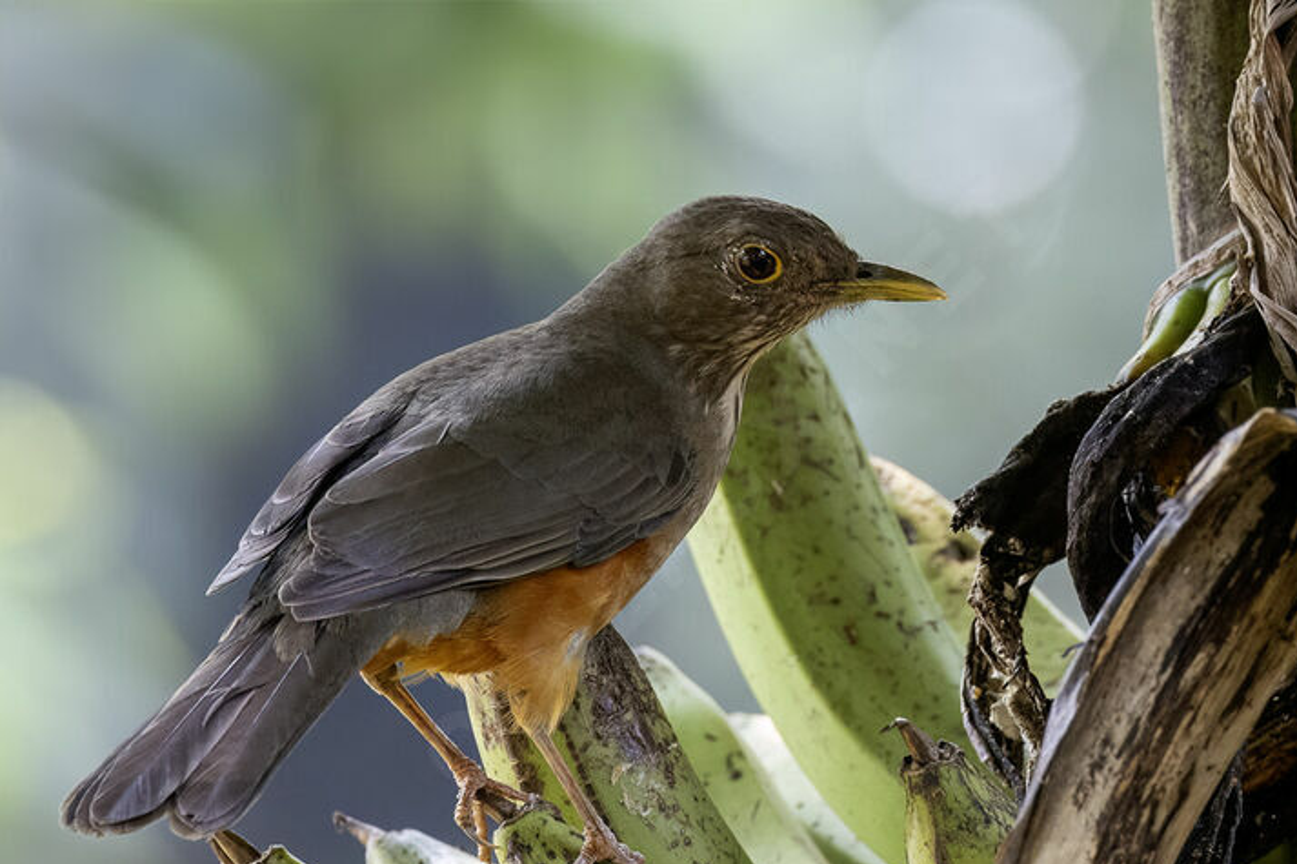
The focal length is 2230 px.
Query: From where this photo was taken, how far away is the unripe banana @ <826, 593> (cm)?
Result: 54.6 centimetres
Query: From where this photo was taken, how far away is the bird @ <492, 524> (cm)?
Result: 46.9 centimetres
Query: From where this photo was taken, how far away is the point at <1254, 590> (cm)?
Result: 33.2 centimetres
Query: From where this photo was taken, how far away is the point at <1139, 612> (cm)?
Result: 32.9 centimetres
Query: From where this photo was taken, how far away is the point at <610, 513> (cm)?
Result: 48.8 centimetres
Query: From where this photo was taken, how far away is the point at <1128, 446> (cm)?
Result: 38.9 centimetres
